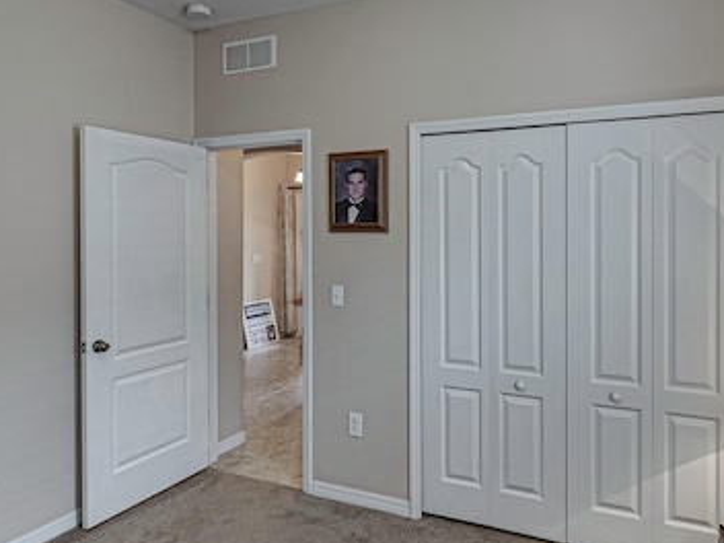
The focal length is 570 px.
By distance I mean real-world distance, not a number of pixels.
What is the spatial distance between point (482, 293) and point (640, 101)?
3.68 ft

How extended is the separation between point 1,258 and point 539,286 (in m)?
2.45

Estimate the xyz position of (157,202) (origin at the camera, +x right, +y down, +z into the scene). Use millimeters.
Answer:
(-1117, -389, 3313)

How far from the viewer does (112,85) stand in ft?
10.5

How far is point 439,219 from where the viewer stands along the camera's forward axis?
286cm

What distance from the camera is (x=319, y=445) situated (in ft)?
10.7

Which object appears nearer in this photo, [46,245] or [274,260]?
[46,245]

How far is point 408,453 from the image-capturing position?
2986mm

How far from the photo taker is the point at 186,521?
10.0 feet

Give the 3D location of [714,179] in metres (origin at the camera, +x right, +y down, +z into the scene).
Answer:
(1.47, -0.38, 2.23)

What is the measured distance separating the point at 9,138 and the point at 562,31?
257cm

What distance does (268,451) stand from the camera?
13.2ft

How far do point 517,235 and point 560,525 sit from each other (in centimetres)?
138

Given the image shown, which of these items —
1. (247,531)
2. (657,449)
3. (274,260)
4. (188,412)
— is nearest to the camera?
(657,449)

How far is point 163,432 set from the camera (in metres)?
3.39

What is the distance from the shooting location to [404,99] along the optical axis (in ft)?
9.66

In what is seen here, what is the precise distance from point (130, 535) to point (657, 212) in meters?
2.89

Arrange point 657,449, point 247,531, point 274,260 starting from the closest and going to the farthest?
point 657,449
point 247,531
point 274,260

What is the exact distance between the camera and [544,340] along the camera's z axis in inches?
103

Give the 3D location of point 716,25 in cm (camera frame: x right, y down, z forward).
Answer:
(149, -103, 223)

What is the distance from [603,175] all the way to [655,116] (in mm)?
322

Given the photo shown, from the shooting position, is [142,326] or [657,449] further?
[142,326]

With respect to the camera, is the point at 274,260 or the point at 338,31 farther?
the point at 274,260
